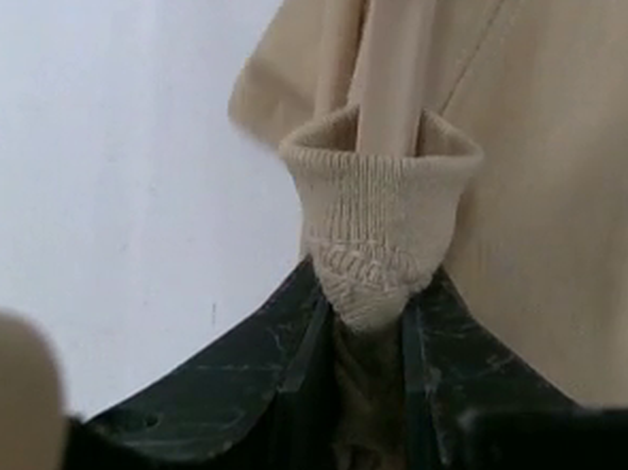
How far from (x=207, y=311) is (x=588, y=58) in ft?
0.788

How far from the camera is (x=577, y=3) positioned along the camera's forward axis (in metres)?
0.211

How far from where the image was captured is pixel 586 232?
0.673 ft

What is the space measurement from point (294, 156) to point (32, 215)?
0.380 m

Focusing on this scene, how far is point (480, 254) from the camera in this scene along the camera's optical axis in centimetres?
19.5

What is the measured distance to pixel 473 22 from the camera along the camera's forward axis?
0.193m

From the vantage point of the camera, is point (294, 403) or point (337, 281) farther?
point (337, 281)

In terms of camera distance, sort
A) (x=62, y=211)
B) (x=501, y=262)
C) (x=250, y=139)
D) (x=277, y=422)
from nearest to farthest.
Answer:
(x=277, y=422)
(x=501, y=262)
(x=250, y=139)
(x=62, y=211)

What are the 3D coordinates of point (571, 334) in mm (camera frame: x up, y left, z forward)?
(-25, -64, 202)

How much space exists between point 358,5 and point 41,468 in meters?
0.107

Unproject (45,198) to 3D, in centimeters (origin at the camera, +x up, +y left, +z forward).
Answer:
(2.0, 14.3, 46.4)

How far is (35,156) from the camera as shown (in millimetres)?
467

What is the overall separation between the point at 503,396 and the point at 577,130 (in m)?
0.143

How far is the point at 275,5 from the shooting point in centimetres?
36.7

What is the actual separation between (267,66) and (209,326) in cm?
13.5

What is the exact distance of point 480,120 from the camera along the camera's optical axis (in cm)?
19.8

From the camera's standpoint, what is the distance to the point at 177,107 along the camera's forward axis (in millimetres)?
405

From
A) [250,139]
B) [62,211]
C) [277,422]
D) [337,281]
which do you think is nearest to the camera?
[277,422]

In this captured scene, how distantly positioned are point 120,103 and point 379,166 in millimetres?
330

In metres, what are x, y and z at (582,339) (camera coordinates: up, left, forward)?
(-0.026, -0.066, 0.203)

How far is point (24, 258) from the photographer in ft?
1.564

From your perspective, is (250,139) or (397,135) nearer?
(397,135)

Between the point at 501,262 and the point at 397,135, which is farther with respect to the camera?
the point at 501,262
